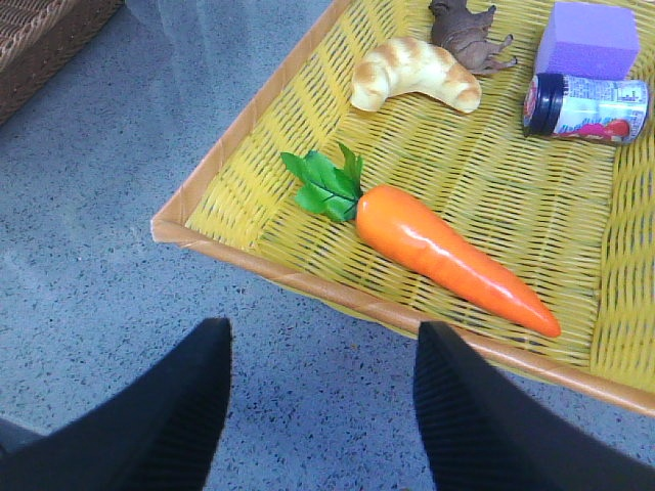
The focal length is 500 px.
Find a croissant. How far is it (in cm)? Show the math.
Pixel: (403, 65)
Edge pixels: (353, 73), (472, 75)
Size in the image = √((472 - 353)² + (75 - 73)²) = 119 px
Real size ≈ 9.9 cm
Depth = focal length · real size / size in the image = 500 · 9.9 / 119 = 41.6 cm
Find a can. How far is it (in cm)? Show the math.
Pixel: (565, 106)
Edge pixels: (583, 137), (588, 79)
Size in the image = √((588 - 583)² + (137 - 79)²) = 58 px
Real size ≈ 4.2 cm
Depth = focal length · real size / size in the image = 500 · 4.2 / 58 = 36.2 cm
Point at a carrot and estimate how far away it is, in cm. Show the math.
Pixel: (394, 222)
Edge pixels: (290, 153), (559, 333)
Size in the image = √((559 - 290)² + (333 - 153)²) = 324 px
Real size ≈ 19.6 cm
Depth = focal length · real size / size in the image = 500 · 19.6 / 324 = 30.2 cm
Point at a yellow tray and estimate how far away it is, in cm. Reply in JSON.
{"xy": [560, 210], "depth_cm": 36.1}
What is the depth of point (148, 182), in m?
0.390
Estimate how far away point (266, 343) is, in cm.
31.0
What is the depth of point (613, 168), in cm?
38.5
